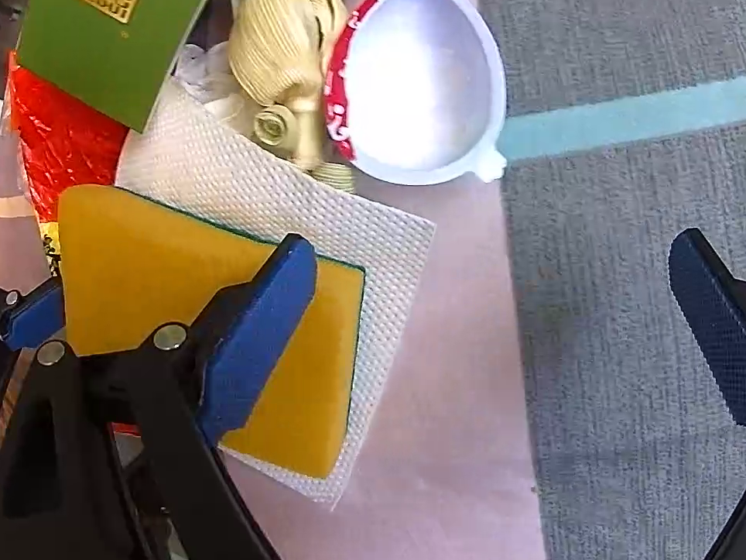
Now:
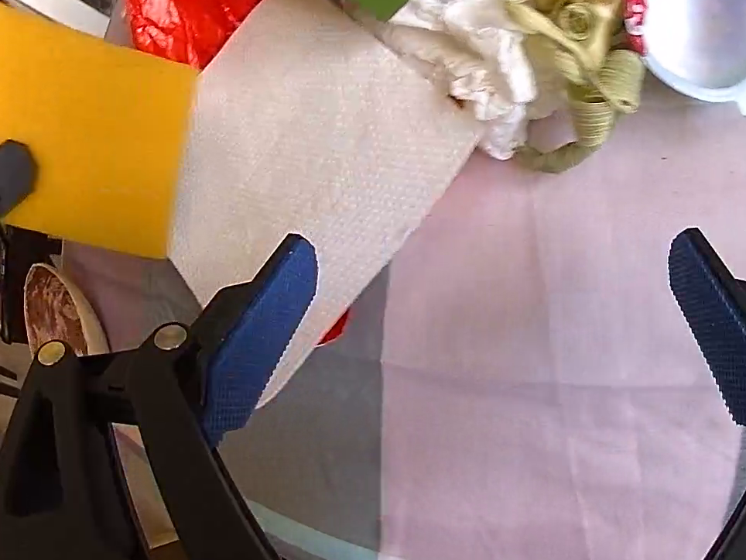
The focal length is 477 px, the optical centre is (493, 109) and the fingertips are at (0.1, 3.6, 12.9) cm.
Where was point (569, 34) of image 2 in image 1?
[265, 141]
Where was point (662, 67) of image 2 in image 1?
[370, 159]
